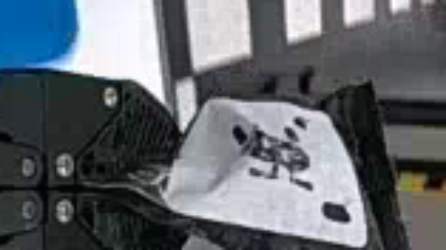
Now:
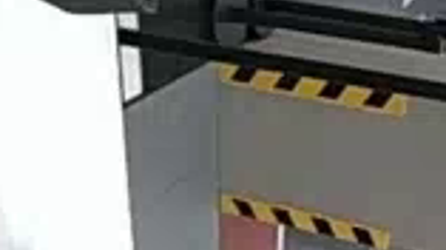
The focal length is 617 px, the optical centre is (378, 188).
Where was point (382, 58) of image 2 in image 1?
[434, 142]
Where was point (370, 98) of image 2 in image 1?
[427, 182]
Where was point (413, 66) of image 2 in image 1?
out of view
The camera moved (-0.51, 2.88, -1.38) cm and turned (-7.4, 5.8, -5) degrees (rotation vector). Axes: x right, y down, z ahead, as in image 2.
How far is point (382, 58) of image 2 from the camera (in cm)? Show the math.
Same point in image 1: (434, 142)
Lens distortion: small
Without the rotation = (434, 142) rotated by (7.4, -5.8, 5) degrees = (379, 63)
Parallax in y = 63 − 58 = 5 px, too small to triangulate
Depth ≈ 275.1 cm
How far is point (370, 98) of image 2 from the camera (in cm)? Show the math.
Same point in image 1: (427, 182)
Lens distortion: small
Without the rotation = (427, 182) rotated by (7.4, -5.8, 5) degrees = (368, 104)
Parallax in y = 104 − 98 = 6 px, too small to triangulate
Depth ≈ 244.0 cm
